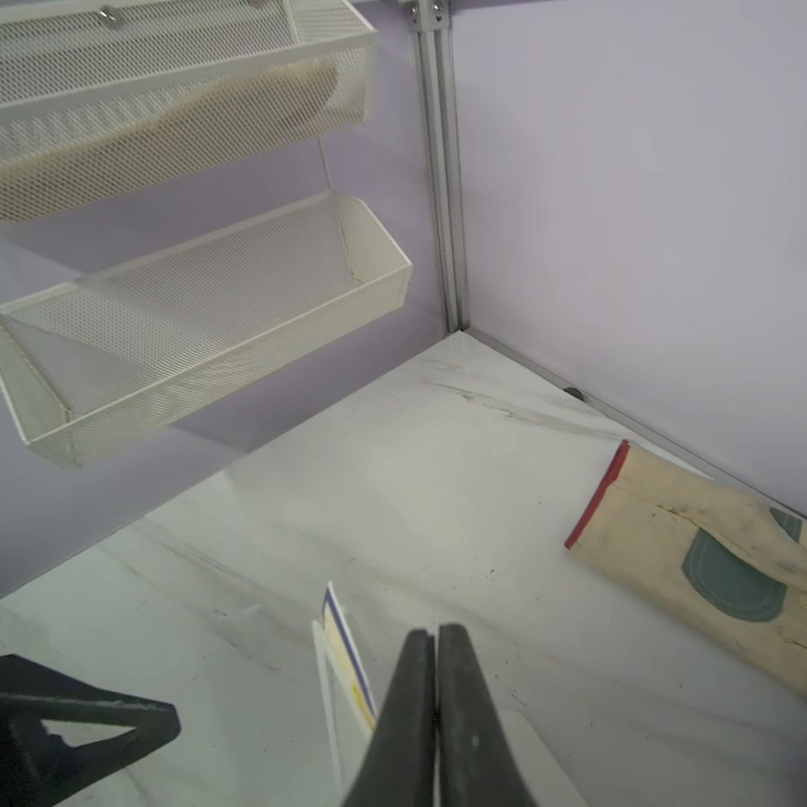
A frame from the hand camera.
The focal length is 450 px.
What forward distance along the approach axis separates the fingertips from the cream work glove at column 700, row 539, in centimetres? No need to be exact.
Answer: 23 cm
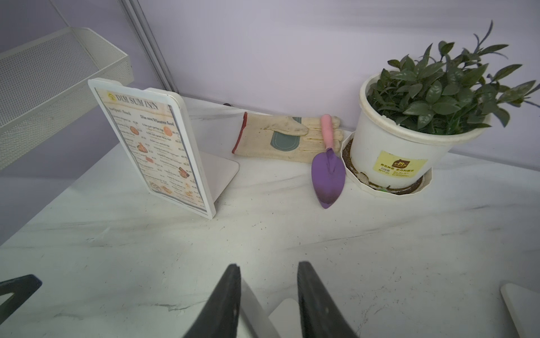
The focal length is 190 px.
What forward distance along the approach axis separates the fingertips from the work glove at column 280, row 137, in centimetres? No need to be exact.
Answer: 38 cm
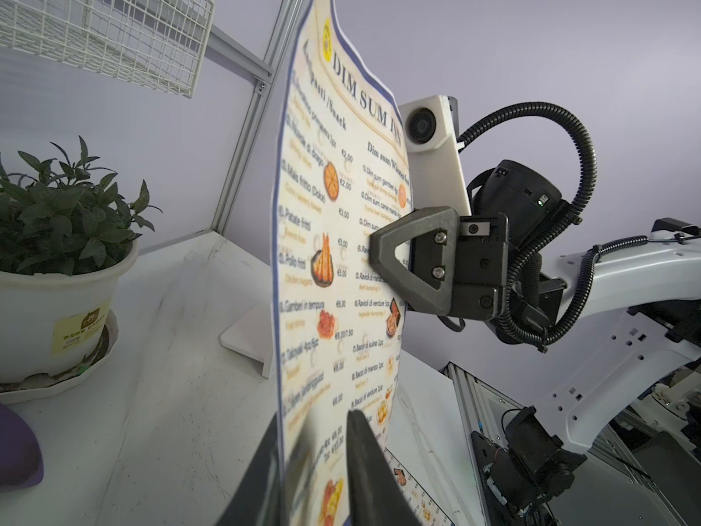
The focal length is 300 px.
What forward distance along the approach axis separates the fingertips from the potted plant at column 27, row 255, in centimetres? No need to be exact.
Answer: 17 cm
